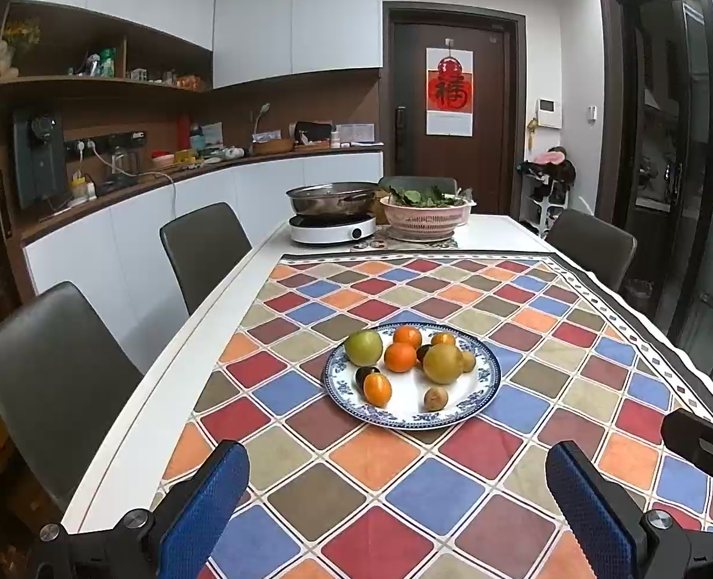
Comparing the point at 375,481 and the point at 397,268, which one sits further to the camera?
the point at 397,268

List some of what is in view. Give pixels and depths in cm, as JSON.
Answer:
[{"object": "tablecloth", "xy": [377, 553], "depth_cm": 22.6}, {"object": "green apple", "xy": [363, 347], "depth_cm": 44.1}, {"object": "little orange fruit", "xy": [377, 387], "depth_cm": 37.9}, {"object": "metal pot", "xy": [332, 198], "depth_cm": 90.8}, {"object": "small brown fruit", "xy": [436, 398], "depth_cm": 36.6}, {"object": "dark door", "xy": [489, 116], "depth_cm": 227.0}]

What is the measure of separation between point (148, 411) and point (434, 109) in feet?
8.179

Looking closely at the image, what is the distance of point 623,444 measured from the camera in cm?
28.7

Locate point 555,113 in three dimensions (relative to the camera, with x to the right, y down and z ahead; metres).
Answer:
(1.324, -1.294, 2.036)

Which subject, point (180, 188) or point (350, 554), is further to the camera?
point (180, 188)

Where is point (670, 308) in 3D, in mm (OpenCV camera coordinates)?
(1511, 31, 1265)

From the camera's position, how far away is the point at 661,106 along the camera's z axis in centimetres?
162.1

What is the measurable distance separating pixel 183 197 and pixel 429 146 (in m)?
1.687

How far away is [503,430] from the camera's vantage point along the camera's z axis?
337mm

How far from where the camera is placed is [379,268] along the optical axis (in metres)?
0.798

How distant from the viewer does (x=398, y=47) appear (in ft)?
6.959

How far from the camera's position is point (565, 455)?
0.086 meters

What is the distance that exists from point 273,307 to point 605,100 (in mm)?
2072

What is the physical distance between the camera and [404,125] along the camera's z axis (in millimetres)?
2336

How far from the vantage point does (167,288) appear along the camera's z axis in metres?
1.312

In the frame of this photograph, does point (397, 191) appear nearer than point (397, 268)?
No

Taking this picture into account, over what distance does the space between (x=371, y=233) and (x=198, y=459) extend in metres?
0.782
